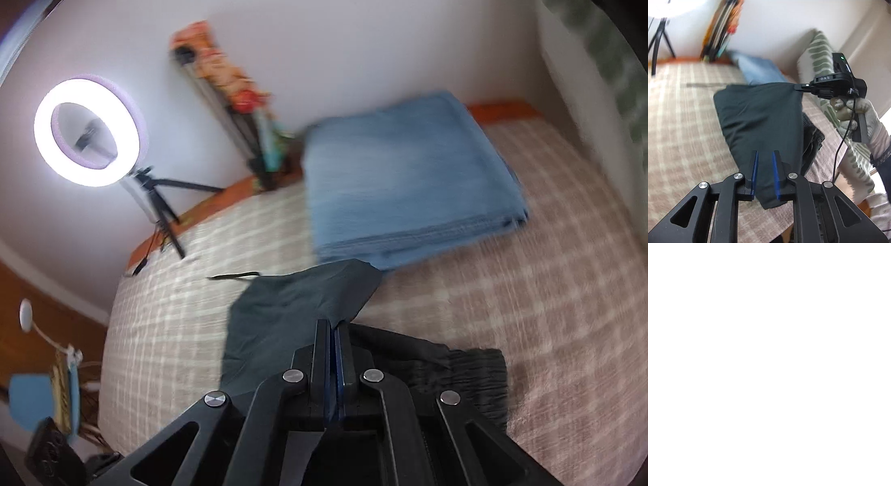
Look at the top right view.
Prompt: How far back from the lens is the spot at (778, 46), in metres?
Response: Maybe 0.580 metres.

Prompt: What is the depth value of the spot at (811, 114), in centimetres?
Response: Close to 50.5 centimetres.

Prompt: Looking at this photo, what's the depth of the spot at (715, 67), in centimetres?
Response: Looks like 38.3 centimetres.

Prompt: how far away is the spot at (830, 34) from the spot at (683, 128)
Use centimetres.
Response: They're about 110.6 centimetres apart.

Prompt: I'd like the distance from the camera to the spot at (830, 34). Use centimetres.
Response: It's 64.6 centimetres away.

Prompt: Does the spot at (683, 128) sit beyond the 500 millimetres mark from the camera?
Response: no

